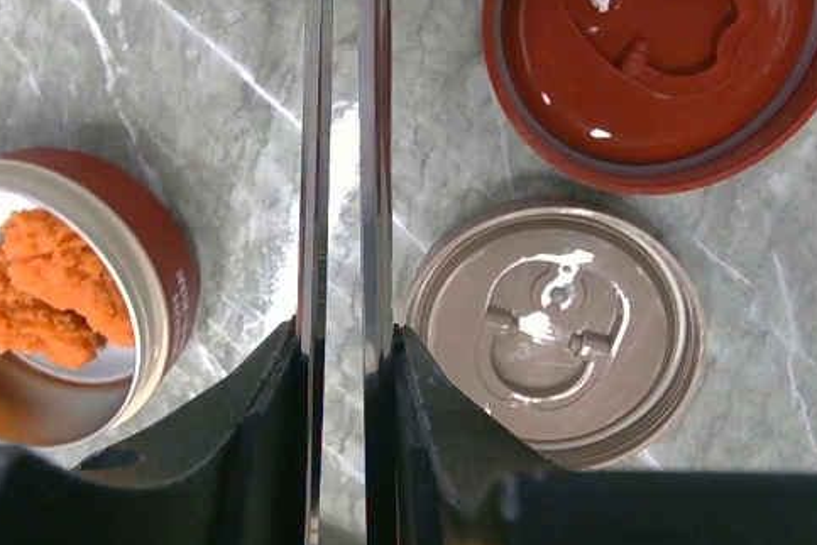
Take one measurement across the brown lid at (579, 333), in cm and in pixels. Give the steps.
Physical size ≈ 11.5 cm
Edge pixels: (459, 232), (675, 414)
Size in the image = sqrt((675 - 459)^2 + (414 - 232)^2) = 282 px
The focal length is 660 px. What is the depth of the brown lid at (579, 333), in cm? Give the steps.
Depth = focal length * physical size / size in the image = 660 * 11.5 / 282 = 26.9 cm
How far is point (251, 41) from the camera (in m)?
0.25
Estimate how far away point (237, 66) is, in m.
0.25
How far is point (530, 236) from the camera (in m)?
0.25
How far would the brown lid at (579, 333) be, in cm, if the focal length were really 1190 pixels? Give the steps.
Depth = focal length * physical size / size in the image = 1190 * 11.5 / 282 = 48.5 cm
